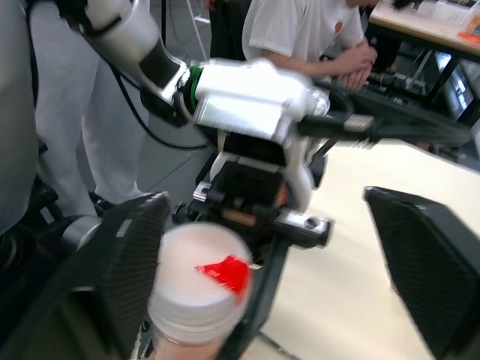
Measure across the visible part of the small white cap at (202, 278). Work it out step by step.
Physical size ~ 4.5 cm
Endpoints: (190, 342), (214, 224)
Apparent size = sqrt((214 - 190)**2 + (342 - 224)**2) = 120 px
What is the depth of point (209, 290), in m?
0.102
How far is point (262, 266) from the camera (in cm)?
14.5
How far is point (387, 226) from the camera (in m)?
0.087
